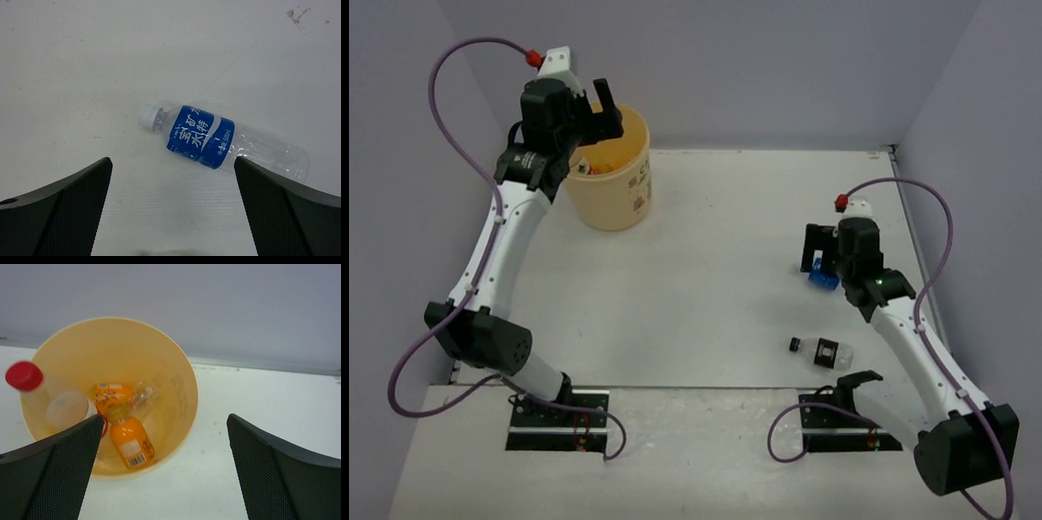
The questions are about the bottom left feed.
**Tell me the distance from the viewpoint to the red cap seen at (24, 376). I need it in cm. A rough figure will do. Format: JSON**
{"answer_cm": 21}

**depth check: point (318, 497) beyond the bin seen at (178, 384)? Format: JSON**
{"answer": false}

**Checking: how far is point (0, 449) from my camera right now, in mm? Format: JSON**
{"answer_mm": 428}

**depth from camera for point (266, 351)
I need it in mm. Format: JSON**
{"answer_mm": 636}

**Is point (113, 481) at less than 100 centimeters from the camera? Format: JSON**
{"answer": true}

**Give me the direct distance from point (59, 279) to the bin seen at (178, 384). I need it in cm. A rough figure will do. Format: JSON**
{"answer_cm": 30}

